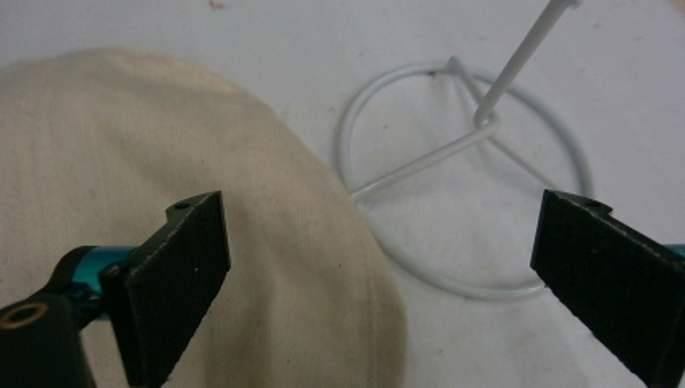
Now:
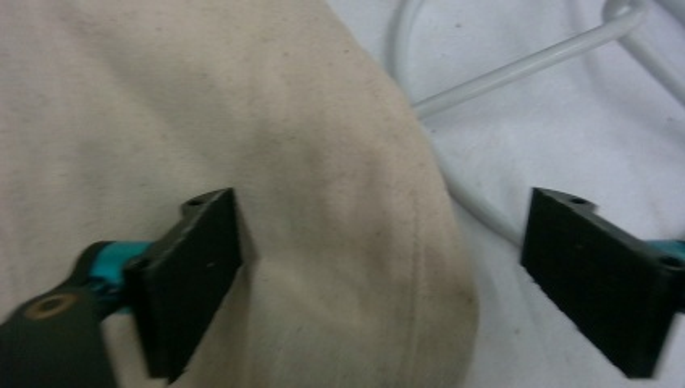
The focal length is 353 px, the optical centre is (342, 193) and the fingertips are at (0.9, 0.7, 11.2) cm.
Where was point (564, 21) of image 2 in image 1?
[462, 119]
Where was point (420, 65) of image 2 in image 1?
[359, 158]
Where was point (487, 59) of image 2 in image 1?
[407, 151]
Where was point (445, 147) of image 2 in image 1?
[379, 219]
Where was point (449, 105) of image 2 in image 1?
[381, 187]
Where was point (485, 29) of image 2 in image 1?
[405, 129]
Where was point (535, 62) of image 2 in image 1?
[439, 153]
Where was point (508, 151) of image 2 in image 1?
[426, 217]
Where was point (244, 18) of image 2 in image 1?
[231, 128]
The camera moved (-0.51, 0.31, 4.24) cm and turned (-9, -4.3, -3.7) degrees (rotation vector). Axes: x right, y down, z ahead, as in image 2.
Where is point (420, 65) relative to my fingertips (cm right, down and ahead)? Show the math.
In image 1: (359, 158)
Lens distortion: small
With the camera's turn undone = (359, 158) rotated by (9, 4.3, 3.7) degrees = (391, 102)
Disparity in y = 102 − 65 = 37 px
Pixels from centre = 102 − 193 = -91 px
Depth = (focal length × move down − pixels from centre × move ahead) ÷ disparity = (353 × 0.31 − (-91) × 4.24) ÷ 37 = (109.43 − (-385.84)) ÷ 37 = 495.27 ÷ 37 = 13.4 cm
Right of the camera = (x − centre x) × depth ÷ focal length = (420 − 342) × 13.4 ÷ 353 = 3.0 cm
Down from the camera = (y − centre y) × depth ÷ focal length = (65 − 193) × 13.4 ÷ 353 = -4.9 cm
Offset = (right, down, depth) − fingertips = (3.0, -4.9, 13.4) − (0.9, 0.7, 11.2) = (2.1, -5.6, 2.2) cm
Between the fingers? no
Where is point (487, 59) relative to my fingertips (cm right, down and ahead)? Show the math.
In image 1: (407, 151)
Lens distortion: small
With the camera's turn undone = (407, 151) rotated by (9, 4.3, 3.7) degrees = (442, 97)
Disparity in x = 442 − 487 = -45 px
Pixels from centre = 442 − 342 = 100 px
Depth = (focal length × move right − pixels from centre × move ahead) ÷ disparity = (353 × (-0.51) − 100 × 4.24) ÷ (-45) = (-180.03 − 424) ÷ (-45) = -604.03 ÷ (-45) = 13.4 cm
Right of the camera = (x − centre x) × depth ÷ focal length = (487 − 342) × 13.4 ÷ 353 = 5.5 cm
Down from the camera = (y − centre y) × depth ÷ focal length = (59 − 193) × 13.4 ÷ 353 = -5.1 cm
Offset = (right, down, depth) − fingertips = (5.5, -5.1, 13.4) − (0.9, 0.7, 11.2) = (4.6, -5.8, 2.2) cm
Between the fingers? no
